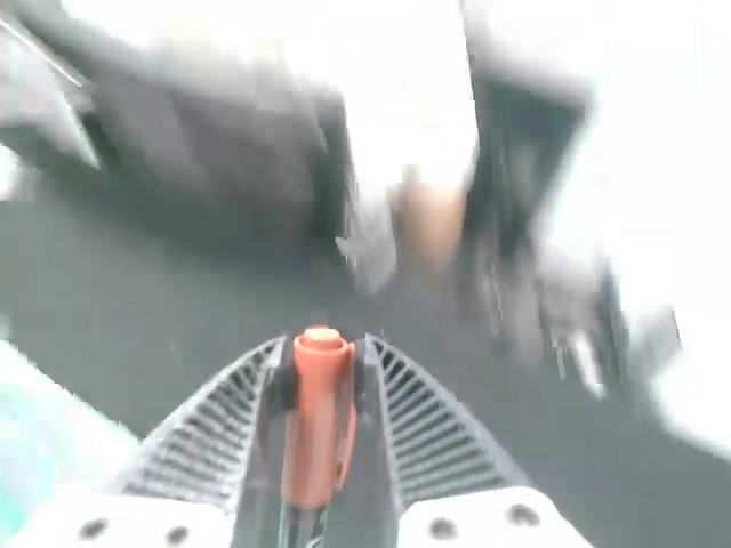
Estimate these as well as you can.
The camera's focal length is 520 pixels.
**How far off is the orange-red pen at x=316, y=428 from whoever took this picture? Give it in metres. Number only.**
0.137

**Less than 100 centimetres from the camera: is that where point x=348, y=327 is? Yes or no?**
Yes

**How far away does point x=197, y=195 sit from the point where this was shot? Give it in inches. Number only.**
21.9

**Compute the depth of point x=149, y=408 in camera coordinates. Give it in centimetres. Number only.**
37.8

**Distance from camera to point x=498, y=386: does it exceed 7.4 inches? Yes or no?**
Yes

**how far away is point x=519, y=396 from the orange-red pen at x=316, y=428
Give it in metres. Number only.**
0.341

